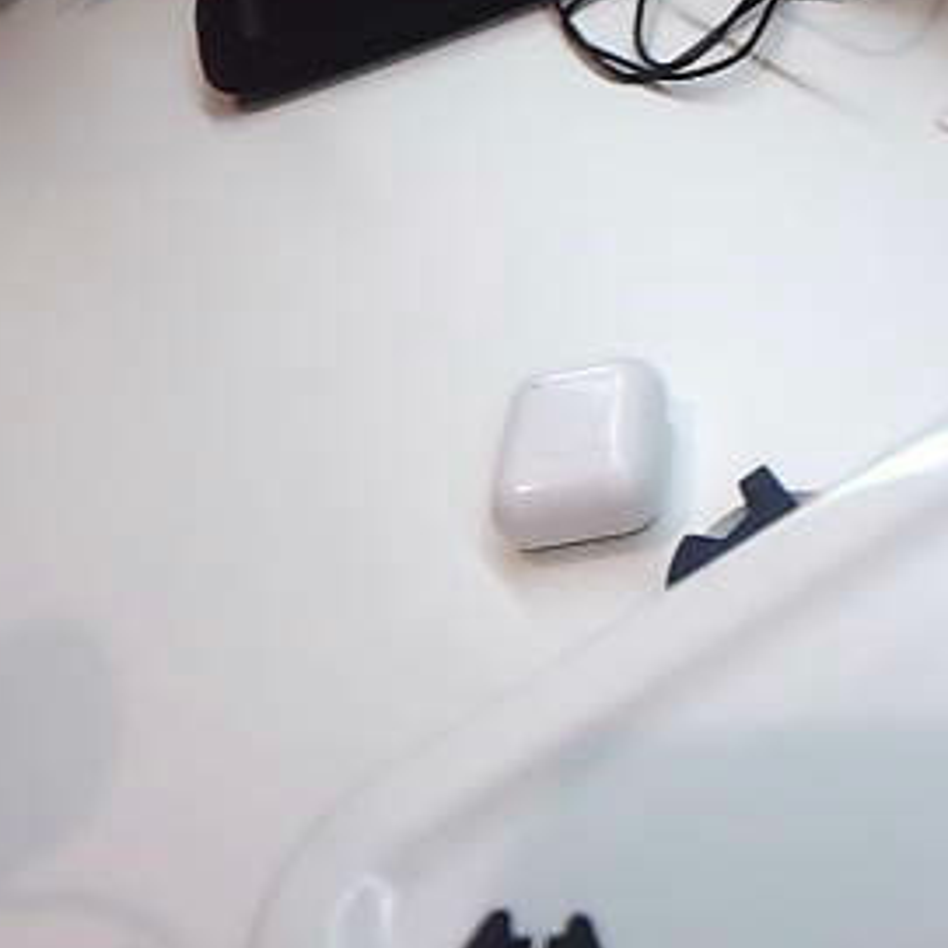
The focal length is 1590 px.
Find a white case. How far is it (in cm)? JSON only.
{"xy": [582, 453], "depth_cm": 39.8}
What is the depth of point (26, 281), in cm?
58.3
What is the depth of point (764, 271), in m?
0.47
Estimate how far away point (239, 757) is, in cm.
38.2
